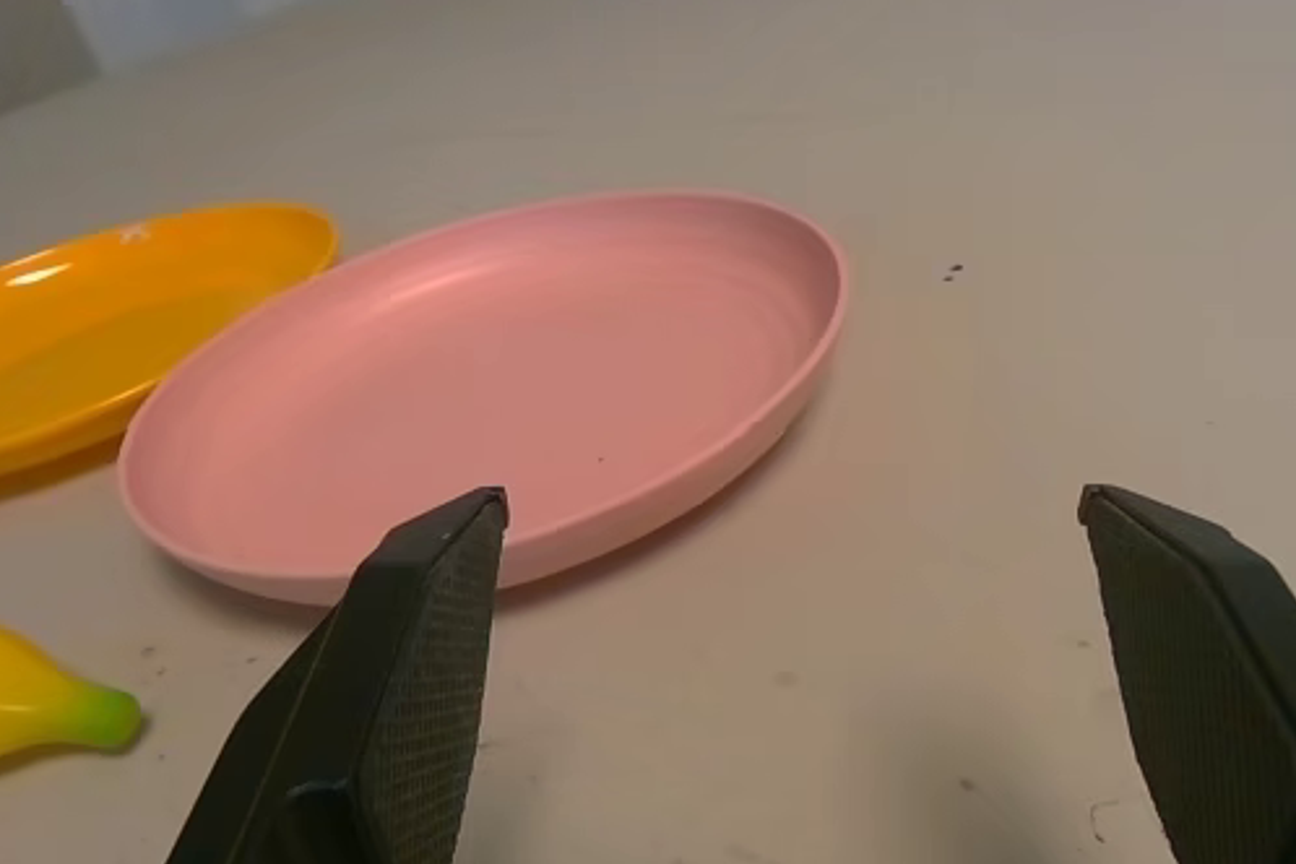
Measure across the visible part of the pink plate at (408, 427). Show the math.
Real span ≈ 18.0 cm
Endpoints: (132, 514), (847, 291)
Span in the image = √((847 - 132)² + (514 - 291)²) = 749 px
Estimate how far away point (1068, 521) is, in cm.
21.5
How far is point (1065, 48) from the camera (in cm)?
45.9
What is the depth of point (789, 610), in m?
0.209
